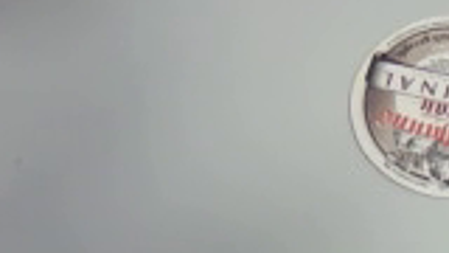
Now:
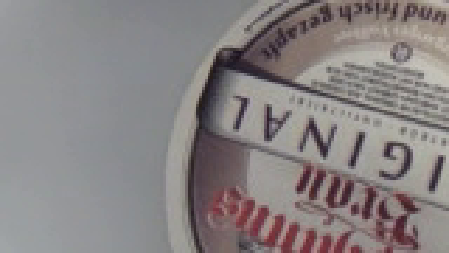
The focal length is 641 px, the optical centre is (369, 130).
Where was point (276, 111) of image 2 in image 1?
[407, 77]
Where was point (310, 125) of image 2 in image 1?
[424, 83]
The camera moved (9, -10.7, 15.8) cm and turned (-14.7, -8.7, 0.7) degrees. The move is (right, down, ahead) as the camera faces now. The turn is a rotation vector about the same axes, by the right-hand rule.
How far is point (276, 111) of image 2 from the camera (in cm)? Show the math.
Same point in image 1: (407, 77)
Lens distortion: small
With the camera's turn undone = (407, 77) rotated by (14.7, 8.7, -0.7) degrees = (510, -101)
Disparity in x = 510 - 276 = 234 px
Pixels from centre = 510 - 369 = 141 px
Depth = (focal length × move right - pixels from centre × move ahead) / disparity = (641 × 9 - 141 × 15.8) / 234 = (5769 - 2227.8) / 234 = 3541.2 / 234 = 15.1 cm
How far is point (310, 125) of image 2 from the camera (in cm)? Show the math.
Same point in image 1: (424, 83)
Lens distortion: small
With the camera's turn undone = (424, 83) rotated by (14.7, 8.7, -0.7) degrees = (529, -95)
Disparity in y = -95 - 125 = -220 px
Pixels from centre = -95 - 130 = -225 px
Depth = (focal length × move down - pixels from centre × move ahead) / disparity = (641 × (-10.7) - (-225) × 15.8) / (-220) = (-6858.7 - (-3555)) / (-220) = -3303.7 / (-220) = 15.0 cm
